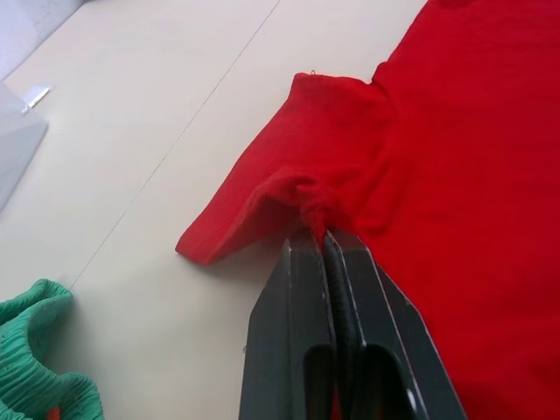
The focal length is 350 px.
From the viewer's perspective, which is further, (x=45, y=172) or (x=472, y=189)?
(x=45, y=172)

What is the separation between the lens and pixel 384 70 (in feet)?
0.668

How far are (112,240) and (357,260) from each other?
0.593 feet

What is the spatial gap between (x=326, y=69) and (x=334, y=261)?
192 millimetres

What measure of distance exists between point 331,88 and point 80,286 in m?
0.180

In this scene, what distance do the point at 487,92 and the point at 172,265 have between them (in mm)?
188

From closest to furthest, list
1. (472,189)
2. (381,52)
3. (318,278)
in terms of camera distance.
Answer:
1. (318,278)
2. (472,189)
3. (381,52)

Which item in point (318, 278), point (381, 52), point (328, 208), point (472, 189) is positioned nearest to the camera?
point (318, 278)

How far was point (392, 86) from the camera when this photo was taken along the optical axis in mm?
193

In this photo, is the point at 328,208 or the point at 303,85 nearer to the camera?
the point at 328,208

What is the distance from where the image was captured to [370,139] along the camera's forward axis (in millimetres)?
177

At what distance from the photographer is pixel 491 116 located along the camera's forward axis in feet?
0.556

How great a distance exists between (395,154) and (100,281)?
173 millimetres

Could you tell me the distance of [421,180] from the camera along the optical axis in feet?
0.510

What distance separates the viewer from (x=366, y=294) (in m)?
0.064

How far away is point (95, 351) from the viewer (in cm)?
16.4

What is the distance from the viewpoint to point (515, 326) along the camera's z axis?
0.113 m

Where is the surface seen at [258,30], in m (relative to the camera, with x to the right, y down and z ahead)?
(-0.018, -0.151, 0.290)

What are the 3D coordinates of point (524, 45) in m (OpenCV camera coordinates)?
(0.136, -0.091, 0.189)

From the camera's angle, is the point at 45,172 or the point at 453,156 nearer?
the point at 453,156

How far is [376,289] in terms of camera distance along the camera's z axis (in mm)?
66

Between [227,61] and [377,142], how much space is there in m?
0.164

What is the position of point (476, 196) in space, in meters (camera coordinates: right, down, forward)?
(0.084, -0.005, 0.147)
